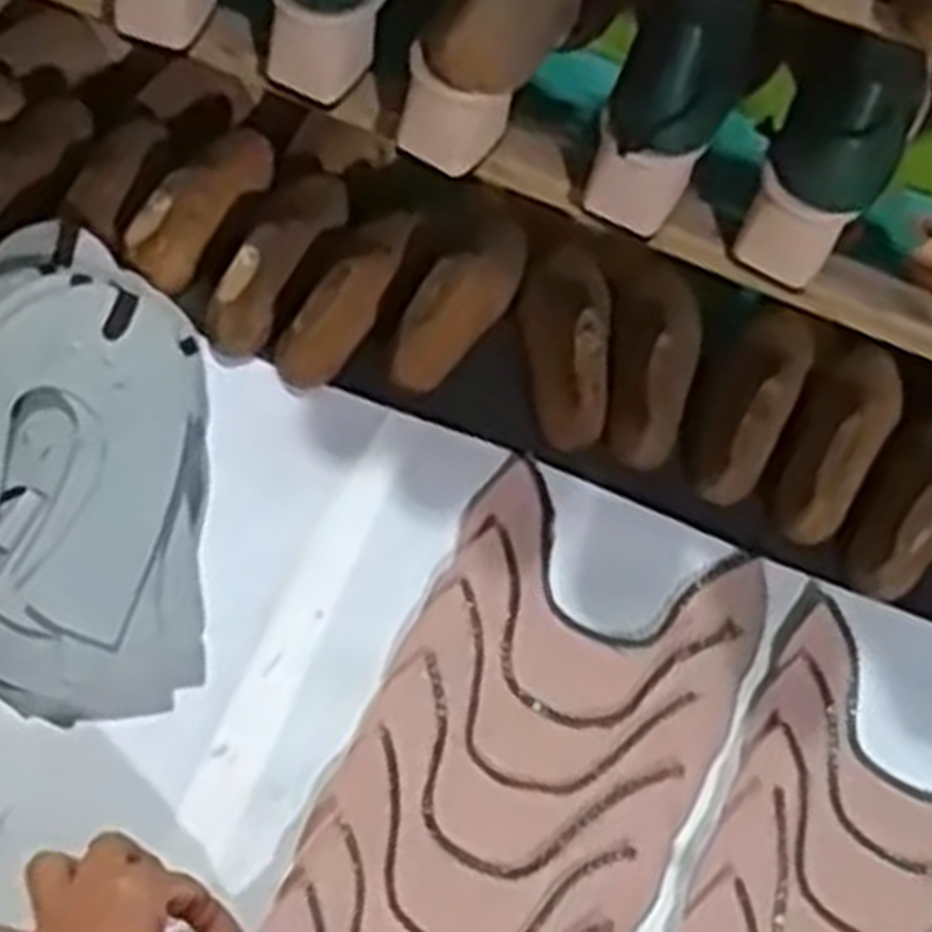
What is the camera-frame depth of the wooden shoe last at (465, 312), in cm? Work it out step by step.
Edges: (499, 209), (418, 396)
True span across the view ~ 11.9 cm
Span in the image = sqrt((499 - 418)**2 + (396 - 209)**2) = 204 px
Focal length ~ 1430 px
Depth = focal length * true span / span in the image = 1430 * 11.9 / 204 = 83.4 cm
